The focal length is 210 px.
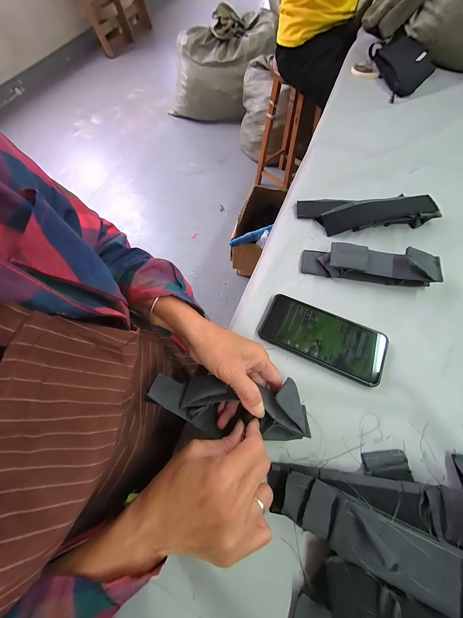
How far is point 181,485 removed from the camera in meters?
0.172

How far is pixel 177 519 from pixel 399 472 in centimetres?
23.1

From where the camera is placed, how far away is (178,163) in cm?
165.3

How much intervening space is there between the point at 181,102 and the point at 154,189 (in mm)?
947

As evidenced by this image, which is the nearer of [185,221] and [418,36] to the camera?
[418,36]

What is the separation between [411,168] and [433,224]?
0.156m

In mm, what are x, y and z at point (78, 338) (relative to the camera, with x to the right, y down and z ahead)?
(-117, 23, 163)

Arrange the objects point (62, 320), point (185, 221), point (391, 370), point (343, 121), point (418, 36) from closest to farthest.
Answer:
point (62, 320), point (391, 370), point (343, 121), point (418, 36), point (185, 221)

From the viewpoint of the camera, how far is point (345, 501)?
20.5 cm

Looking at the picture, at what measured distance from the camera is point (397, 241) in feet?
1.247

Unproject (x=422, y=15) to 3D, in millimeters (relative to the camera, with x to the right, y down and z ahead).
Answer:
(500, -767, 558)

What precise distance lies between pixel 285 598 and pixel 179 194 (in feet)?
5.897

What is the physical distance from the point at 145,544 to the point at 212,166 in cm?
195.1

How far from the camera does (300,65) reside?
2.847 ft

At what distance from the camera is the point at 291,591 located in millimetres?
201

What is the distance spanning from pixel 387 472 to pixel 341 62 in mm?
1191

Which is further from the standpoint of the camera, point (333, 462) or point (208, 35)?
point (208, 35)

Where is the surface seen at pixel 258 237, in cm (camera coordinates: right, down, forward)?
(12.2, -31.9, 95.6)

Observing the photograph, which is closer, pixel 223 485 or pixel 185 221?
pixel 223 485

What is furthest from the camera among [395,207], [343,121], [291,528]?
[343,121]

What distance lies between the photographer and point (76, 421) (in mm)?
157

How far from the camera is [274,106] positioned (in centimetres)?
111.8

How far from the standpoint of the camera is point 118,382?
0.201 m
